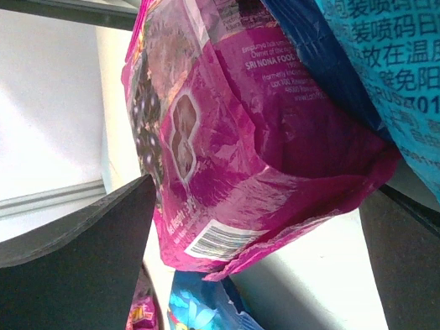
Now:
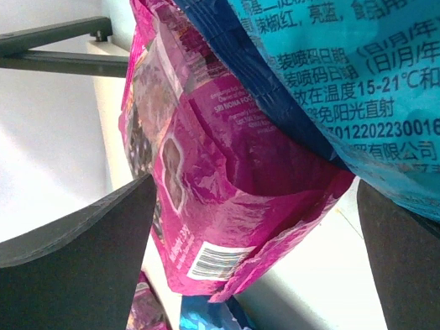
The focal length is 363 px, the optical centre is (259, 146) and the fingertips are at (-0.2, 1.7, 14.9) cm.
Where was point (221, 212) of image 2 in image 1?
[240, 189]
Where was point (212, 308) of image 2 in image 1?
[207, 287]
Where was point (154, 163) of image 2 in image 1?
[162, 122]
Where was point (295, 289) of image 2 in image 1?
[298, 274]
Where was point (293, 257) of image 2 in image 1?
[300, 242]
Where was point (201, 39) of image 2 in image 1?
out of view
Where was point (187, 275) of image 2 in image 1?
[185, 251]
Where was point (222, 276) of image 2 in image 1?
[224, 257]
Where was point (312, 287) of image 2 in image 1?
[320, 274]
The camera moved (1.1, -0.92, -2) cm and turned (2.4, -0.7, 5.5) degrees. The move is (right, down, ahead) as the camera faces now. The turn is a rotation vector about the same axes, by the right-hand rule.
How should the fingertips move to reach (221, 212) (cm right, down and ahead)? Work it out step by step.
Match in image 1: (240, 189)
Lens distortion: small
With the camera's turn undone = (240, 189) rotated by (-2.4, 0.7, -5.5) degrees = (249, 206)
Disparity in x = 249 - 221 = 28 px
Pixels from centre = 249 - 259 = -10 px
Depth = (focal length × move right - pixels from centre × move ahead) / disparity = (363 × 1.1 - (-10) × (-2)) / 28 = (399.3 - 20) / 28 = 379.3 / 28 = 13.5 cm
Right of the camera = (x - centre x) × depth / focal length = (221 - 259) × 13.5 / 363 = -1.4 cm
Down from the camera = (y - centre y) × depth / focal length = (212 - 146) × 13.5 / 363 = 2.5 cm
From the fingertips = (right, down, depth) - fingertips = (-1.4, 2.5, 13.5) - (-0.2, 1.7, 14.9) = (-1.2, 0.8, -1.4) cm
Between the fingers? yes
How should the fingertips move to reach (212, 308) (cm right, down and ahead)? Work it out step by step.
Match in image 1: (207, 287)
Lens distortion: small
With the camera's turn undone = (207, 287) rotated by (-2.4, 0.7, -5.5) degrees = (225, 309)
Disparity in x = 225 - 212 = 13 px
Pixels from centre = 225 - 259 = -34 px
Depth = (focal length × move right - pixels from centre × move ahead) / disparity = (363 × 1.1 - (-34) × (-2)) / 13 = (399.3 - 68) / 13 = 331.3 / 13 = 25.5 cm
Right of the camera = (x - centre x) × depth / focal length = (212 - 259) × 25.5 / 363 = -3.3 cm
Down from the camera = (y - centre y) × depth / focal length = (308 - 146) × 25.5 / 363 = 11.4 cm
From the fingertips = (right, down, depth) - fingertips = (-3.3, 11.4, 25.5) - (-0.2, 1.7, 14.9) = (-3.1, 9.7, 10.6) cm
Between the fingers? no
